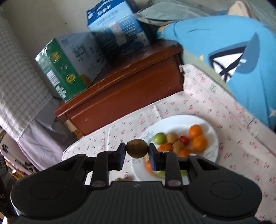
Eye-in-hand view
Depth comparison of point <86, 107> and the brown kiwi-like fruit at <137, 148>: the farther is point <86, 107>.
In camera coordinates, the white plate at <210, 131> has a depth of 0.249 meters.
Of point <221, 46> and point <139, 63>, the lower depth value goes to point <221, 46>.
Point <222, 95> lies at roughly 0.218 meters from the camera.
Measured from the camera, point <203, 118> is 0.299 meters away.
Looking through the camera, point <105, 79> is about 0.361 meters away.
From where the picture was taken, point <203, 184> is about 0.051 meters away.
